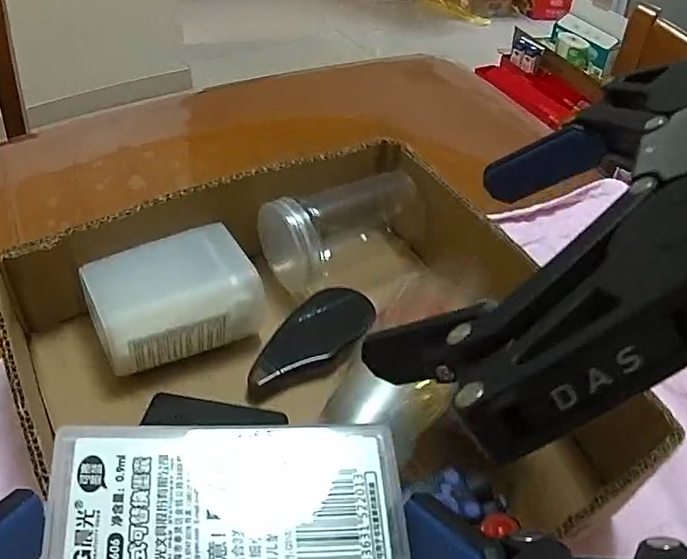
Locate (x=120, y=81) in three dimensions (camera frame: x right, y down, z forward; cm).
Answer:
(-73.4, -69.5, 200.5)

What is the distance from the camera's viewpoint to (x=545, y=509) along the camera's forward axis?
285mm

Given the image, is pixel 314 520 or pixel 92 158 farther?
pixel 92 158

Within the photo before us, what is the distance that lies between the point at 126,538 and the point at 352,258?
283mm

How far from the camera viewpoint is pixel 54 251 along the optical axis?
300mm

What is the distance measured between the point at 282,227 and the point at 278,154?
174 millimetres

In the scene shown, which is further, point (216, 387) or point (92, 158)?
point (92, 158)

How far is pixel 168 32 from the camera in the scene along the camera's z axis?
1.99m

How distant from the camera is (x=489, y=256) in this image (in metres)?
0.34

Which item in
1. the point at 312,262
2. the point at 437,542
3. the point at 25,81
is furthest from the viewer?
the point at 25,81

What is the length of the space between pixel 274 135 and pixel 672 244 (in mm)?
435

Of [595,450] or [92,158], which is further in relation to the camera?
[92,158]

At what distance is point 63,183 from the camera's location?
1.474 ft

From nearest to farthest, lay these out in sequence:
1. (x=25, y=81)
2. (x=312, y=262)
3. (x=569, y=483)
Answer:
(x=569, y=483), (x=312, y=262), (x=25, y=81)

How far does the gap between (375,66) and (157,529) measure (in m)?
0.60

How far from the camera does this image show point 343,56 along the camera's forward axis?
244.4 cm

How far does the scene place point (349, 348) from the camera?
33.3 centimetres

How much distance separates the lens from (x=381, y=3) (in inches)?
118.76

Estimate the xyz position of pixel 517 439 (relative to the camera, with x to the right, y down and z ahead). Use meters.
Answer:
(0.039, 0.034, 0.133)

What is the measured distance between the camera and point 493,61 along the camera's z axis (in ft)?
8.53

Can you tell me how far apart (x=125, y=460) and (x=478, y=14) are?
3.27m

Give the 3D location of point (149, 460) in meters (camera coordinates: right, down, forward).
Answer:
(-0.044, 0.042, 0.137)

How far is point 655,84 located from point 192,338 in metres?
0.24
